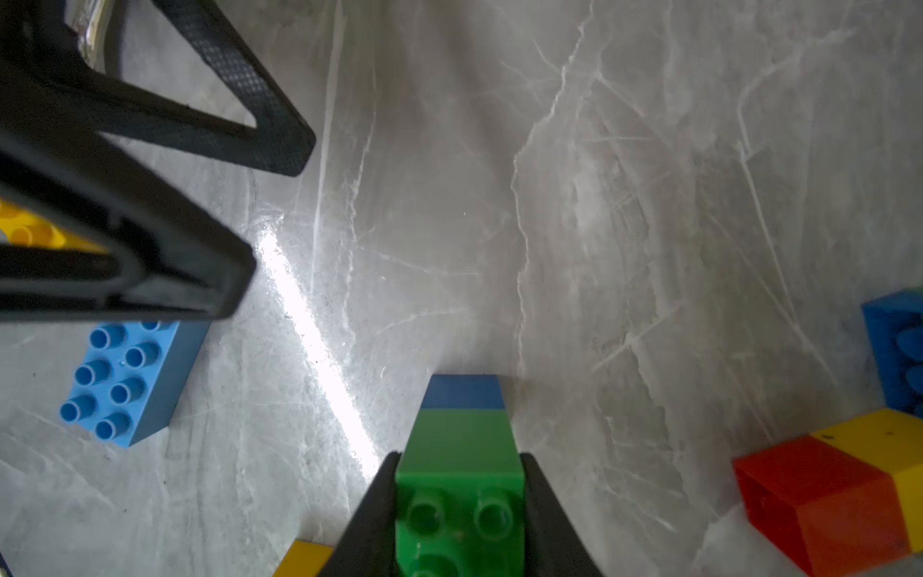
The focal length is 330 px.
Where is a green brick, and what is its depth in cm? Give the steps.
Pixel: (459, 533)
Endpoints: (397, 493), (523, 493)
Apparent span = 523 − 397 = 126 px
Actual span ≈ 3.0 cm
Depth = focal length × actual span ÷ apparent span = 330 × 3.0 ÷ 126 = 7.9 cm
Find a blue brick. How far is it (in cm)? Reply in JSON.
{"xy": [132, 371], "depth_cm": 13.9}
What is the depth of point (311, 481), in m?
0.159
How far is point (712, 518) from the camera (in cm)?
15.8
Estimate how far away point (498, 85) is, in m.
0.148
